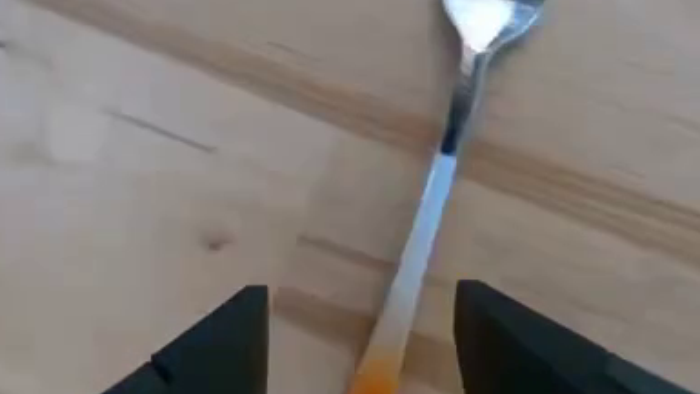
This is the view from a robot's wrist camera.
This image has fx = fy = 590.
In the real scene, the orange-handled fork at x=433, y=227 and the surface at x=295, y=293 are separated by 33mm, point to point.
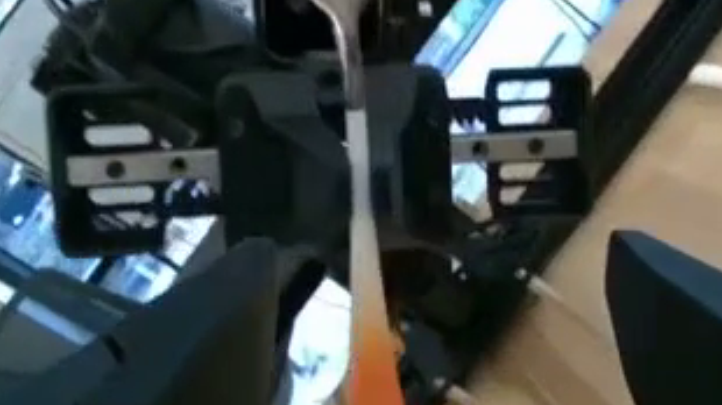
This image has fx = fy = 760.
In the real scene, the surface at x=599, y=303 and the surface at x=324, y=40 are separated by 344mm, point to point.
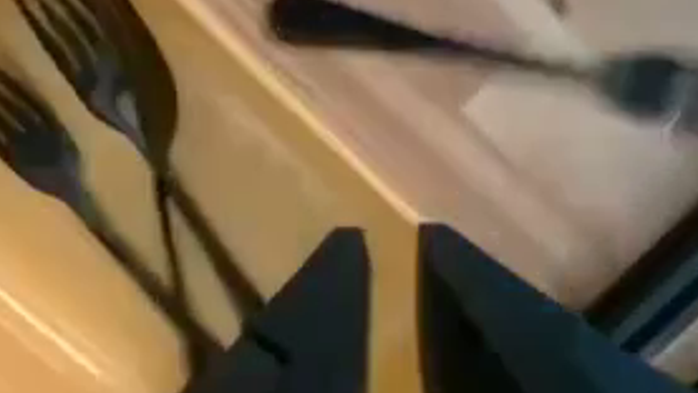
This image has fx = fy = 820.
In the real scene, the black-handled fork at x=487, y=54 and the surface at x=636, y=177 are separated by 72mm, point to point.
